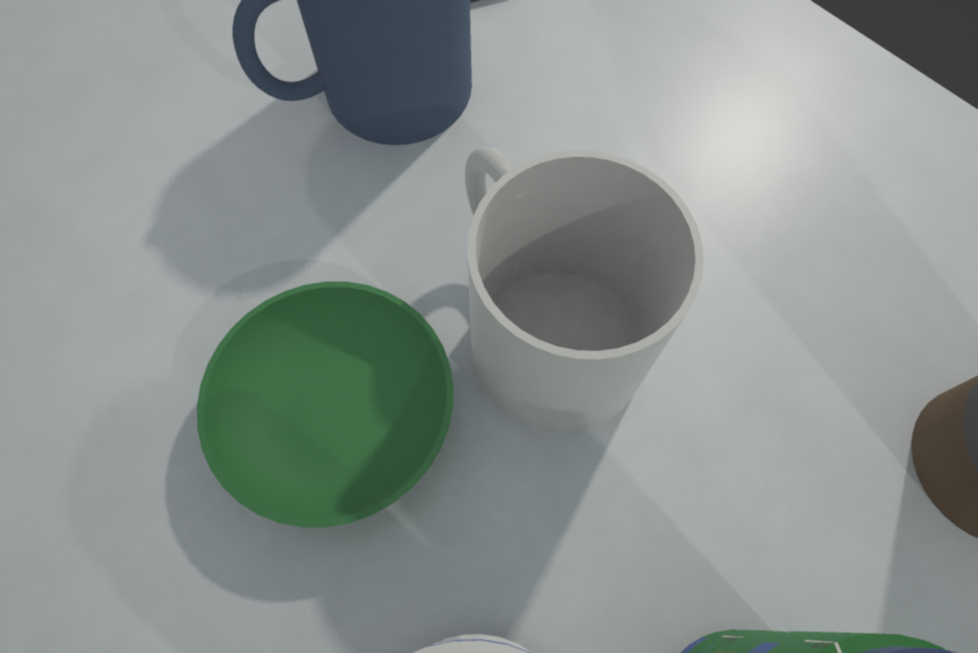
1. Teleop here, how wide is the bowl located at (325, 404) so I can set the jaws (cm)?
11.3
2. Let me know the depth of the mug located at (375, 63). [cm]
34.5
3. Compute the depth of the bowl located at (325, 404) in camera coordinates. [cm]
34.1
